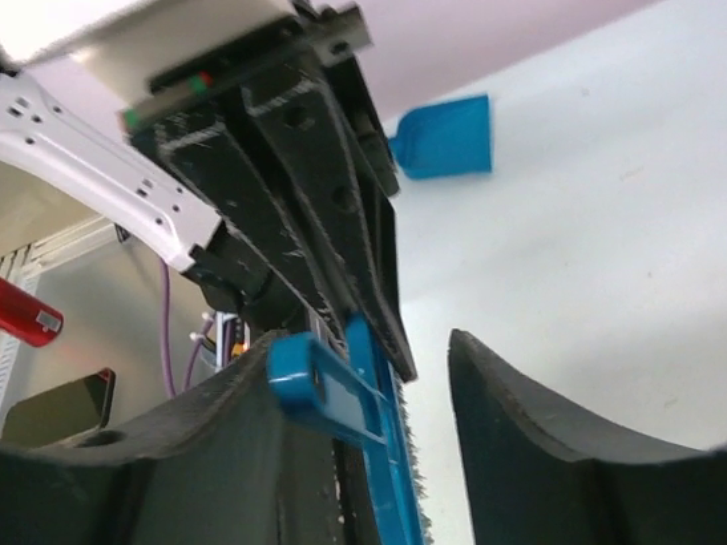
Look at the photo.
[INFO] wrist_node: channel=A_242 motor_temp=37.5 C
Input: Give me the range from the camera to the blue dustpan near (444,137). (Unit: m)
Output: Roughly 0.634 m.
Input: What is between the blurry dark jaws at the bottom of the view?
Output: The end of a blue handle
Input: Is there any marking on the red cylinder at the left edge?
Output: Yes, it has a small pale patch that looks like a label.
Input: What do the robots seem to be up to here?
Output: One robot arm seems to be passing a blue-handled tool to the other gripper, perhaps for sweeping.
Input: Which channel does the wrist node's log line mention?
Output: The log line mentions channel A_242.
